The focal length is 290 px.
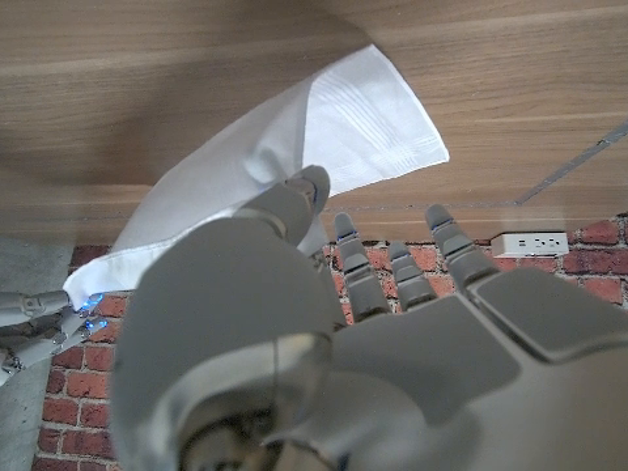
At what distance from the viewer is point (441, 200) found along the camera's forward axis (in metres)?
0.482

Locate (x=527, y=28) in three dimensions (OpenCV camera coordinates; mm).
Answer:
(140, -125, 187)

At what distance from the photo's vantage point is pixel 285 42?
0.207m

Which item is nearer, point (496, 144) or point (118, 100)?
point (118, 100)

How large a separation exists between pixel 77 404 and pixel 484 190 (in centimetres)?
112.3

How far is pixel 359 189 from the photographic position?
1.472 feet

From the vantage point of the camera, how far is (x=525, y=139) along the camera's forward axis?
30.5 centimetres

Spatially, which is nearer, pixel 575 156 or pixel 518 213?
pixel 575 156

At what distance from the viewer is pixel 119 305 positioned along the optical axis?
868 mm

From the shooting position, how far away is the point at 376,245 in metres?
0.784

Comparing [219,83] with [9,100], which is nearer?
[219,83]

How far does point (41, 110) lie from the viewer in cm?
29.5

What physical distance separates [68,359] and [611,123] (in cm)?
123.2

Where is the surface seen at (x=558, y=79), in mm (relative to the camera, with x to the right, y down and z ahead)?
(194, -114, 224)

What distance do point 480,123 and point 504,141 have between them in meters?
0.053

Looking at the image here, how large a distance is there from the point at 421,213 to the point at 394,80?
365 mm

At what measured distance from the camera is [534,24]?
0.184 meters
